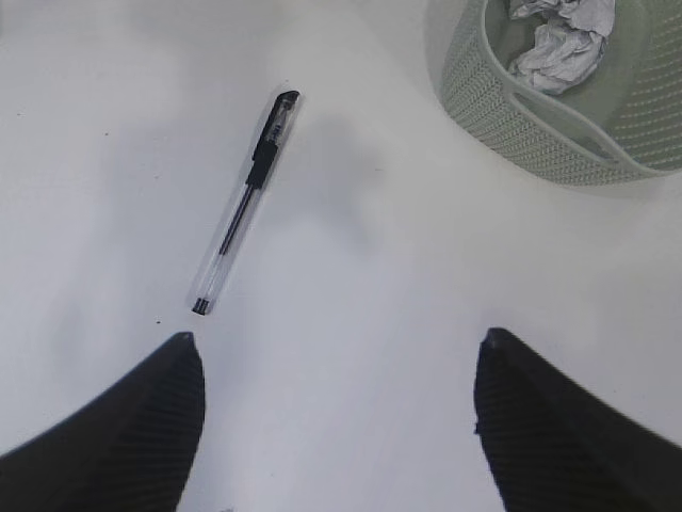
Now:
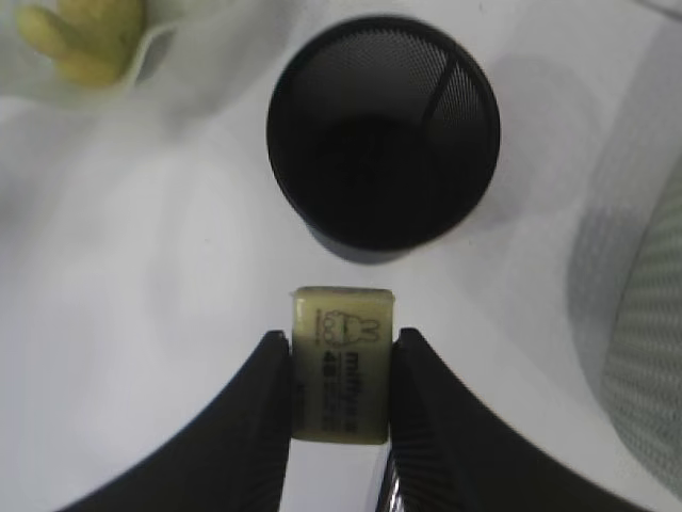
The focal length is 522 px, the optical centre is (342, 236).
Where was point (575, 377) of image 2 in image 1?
[422, 80]
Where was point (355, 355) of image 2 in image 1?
out of view
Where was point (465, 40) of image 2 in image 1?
out of view
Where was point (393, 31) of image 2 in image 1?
out of view
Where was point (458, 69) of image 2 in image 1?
out of view
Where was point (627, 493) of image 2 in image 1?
[447, 167]
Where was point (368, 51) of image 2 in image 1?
out of view
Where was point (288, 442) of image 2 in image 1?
on the gripper
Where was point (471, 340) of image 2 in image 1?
[350, 40]
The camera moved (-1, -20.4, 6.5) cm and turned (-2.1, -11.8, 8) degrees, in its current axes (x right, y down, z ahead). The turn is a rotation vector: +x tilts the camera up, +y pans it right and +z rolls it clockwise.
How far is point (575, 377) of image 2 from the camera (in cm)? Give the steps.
In image 1: (422, 80)
Lens distortion: small
Corrected for the turn = (422, 80) rotated by (2.1, 11.8, -8) degrees = (513, 32)
Parallax in y = 32 - 377 = -345 px
Pixels from centre = 32 - 236 = -204 px
Depth = (focal length * move down - pixels from centre * move ahead) / parallax = (522 * (-20.4) - (-204) * 6.5) / (-345) = (-10648.8 - (-1326)) / (-345) = -9322.8 / (-345) = 27.0 cm
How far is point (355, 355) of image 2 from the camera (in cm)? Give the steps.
In image 1: out of view, so can't triangulate
Estimated depth ≈ 11.0 cm
